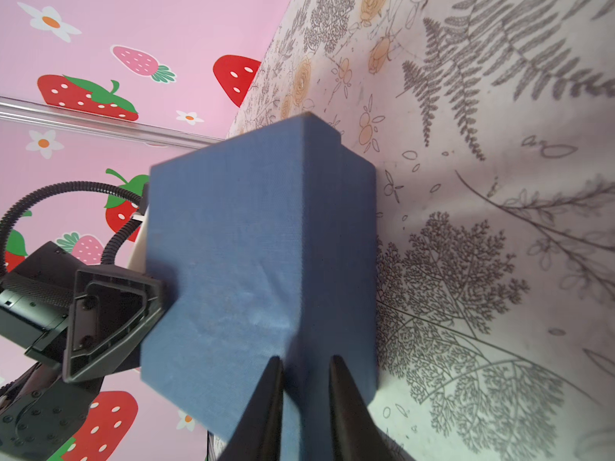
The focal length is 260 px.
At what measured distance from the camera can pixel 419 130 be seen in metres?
0.130

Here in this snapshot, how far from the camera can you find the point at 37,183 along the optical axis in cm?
57.2

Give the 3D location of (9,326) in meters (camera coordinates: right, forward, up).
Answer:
(-0.248, 0.216, -0.075)

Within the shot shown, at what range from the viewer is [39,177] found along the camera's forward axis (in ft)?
1.882

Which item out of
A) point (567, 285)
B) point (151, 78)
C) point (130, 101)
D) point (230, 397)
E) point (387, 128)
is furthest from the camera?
point (130, 101)

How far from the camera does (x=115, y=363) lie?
161 millimetres

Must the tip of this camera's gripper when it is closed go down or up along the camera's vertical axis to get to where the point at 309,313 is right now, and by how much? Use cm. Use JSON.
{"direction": "up", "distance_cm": 2.0}

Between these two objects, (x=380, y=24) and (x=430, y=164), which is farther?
(x=380, y=24)

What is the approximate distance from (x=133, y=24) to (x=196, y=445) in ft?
2.845

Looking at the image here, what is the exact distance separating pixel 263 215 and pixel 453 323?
0.303 feet

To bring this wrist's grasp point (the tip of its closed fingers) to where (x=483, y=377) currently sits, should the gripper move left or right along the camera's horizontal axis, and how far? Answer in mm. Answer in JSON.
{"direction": "right", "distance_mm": 69}

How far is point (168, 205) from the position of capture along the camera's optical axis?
16.8cm

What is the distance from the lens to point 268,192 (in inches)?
4.19

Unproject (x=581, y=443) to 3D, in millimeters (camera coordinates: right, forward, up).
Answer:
(80, 77, -58)

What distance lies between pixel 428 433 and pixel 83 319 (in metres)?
0.205

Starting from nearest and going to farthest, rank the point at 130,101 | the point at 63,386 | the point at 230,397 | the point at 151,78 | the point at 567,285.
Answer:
the point at 567,285, the point at 230,397, the point at 63,386, the point at 151,78, the point at 130,101

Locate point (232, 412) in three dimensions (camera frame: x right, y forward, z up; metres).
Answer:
(-0.033, 0.116, -0.076)

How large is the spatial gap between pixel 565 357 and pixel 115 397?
819mm

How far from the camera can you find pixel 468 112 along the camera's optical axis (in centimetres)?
10.8

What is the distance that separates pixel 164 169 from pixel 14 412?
0.232 meters

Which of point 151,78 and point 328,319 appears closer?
point 328,319

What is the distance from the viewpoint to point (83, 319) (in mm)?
164

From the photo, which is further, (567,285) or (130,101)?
(130,101)

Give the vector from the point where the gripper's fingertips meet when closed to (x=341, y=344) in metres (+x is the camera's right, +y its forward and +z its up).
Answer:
(0.016, 0.019, 0.002)

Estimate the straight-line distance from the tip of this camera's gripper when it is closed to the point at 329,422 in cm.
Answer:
2.2

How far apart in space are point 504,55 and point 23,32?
2.056 ft

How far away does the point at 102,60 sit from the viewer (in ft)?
1.447
